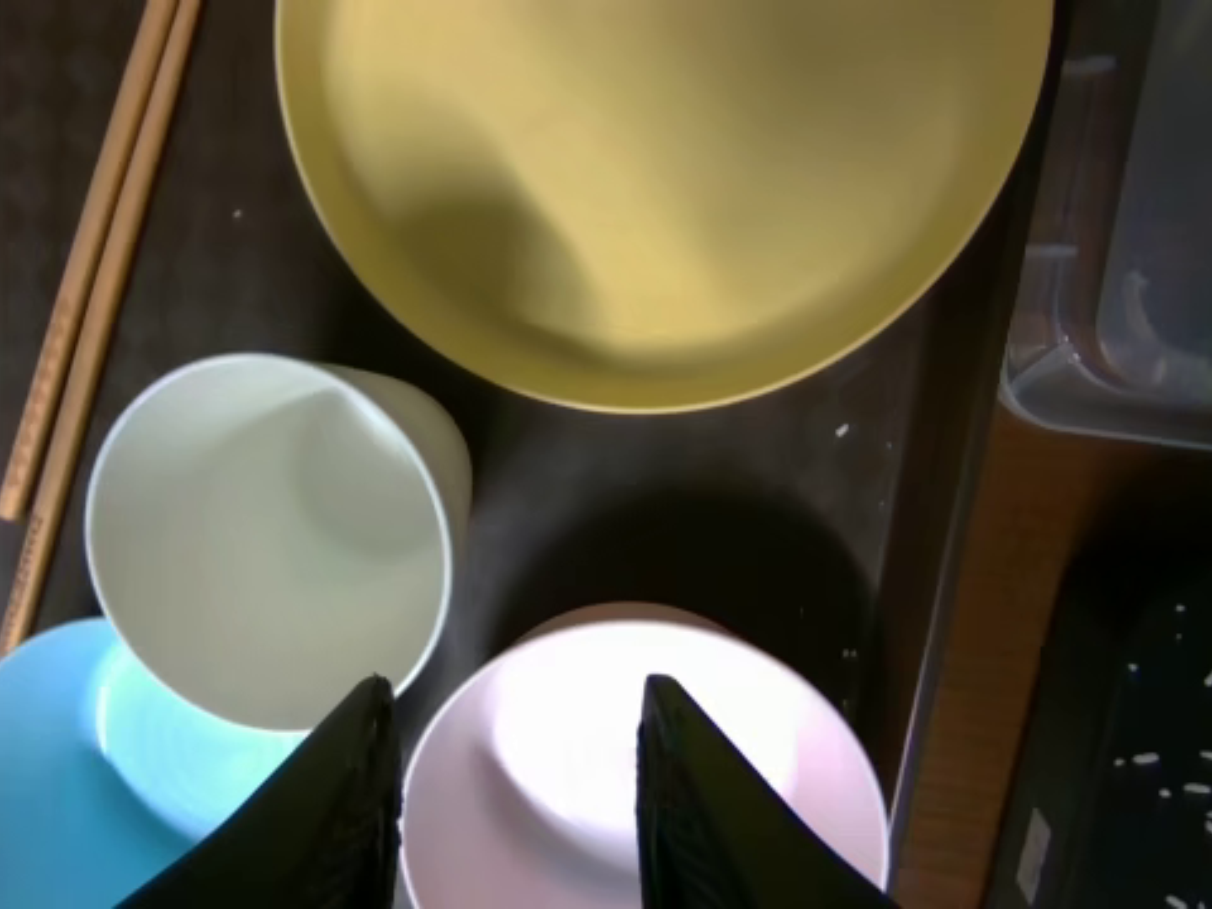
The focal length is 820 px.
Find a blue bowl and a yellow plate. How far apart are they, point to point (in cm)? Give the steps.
Blue bowl: pixel (97, 771), depth: about 26.2 cm
Yellow plate: pixel (647, 190), depth: about 22.2 cm
Difference across the image: about 24.3 cm
Depth difference = 26.2 - 22.2 = 4.0 cm
Distance = sqrt(difference across the image^2 + depth difference^2) = sqrt(24.3^2 + 4.0^2) = 24.6 cm
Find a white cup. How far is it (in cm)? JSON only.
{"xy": [276, 516], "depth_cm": 23.0}
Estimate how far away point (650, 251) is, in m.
0.224
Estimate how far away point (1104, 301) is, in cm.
21.0
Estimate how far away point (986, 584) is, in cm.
22.9
